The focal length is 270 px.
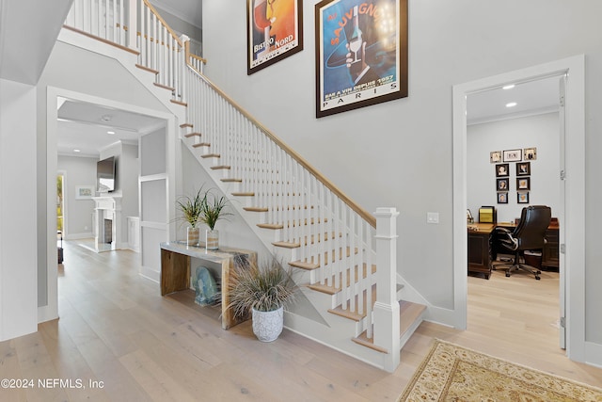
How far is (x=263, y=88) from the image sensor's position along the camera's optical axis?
4355 mm

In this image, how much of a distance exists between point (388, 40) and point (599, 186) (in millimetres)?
2323

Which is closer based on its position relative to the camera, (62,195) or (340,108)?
(340,108)

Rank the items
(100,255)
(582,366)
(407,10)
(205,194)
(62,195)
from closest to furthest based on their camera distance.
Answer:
(582,366) → (407,10) → (205,194) → (100,255) → (62,195)

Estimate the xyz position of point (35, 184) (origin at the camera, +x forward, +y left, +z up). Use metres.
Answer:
(2.61, 2.56, 0.15)

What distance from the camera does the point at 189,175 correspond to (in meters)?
3.96

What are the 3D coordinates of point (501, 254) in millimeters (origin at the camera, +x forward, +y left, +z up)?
(5469, -4052, -1082)

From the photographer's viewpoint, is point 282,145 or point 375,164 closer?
point 282,145

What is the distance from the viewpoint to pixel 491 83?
2.46 metres

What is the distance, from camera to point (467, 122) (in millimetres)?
5805

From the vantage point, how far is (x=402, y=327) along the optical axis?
238 cm

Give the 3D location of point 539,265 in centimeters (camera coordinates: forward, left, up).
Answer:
(456, -401, -108)

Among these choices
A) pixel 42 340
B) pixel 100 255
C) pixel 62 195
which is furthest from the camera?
pixel 62 195

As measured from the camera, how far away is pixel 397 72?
9.71ft

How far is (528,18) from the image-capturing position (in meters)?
2.31

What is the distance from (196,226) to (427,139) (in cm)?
300

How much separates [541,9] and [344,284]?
2.81m

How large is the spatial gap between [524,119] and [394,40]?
395 cm

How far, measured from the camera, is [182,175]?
4.04 m

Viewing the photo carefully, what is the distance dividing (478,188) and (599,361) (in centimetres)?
428

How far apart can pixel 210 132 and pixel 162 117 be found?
81 centimetres

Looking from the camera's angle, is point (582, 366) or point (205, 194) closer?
point (582, 366)

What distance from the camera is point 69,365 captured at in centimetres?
205
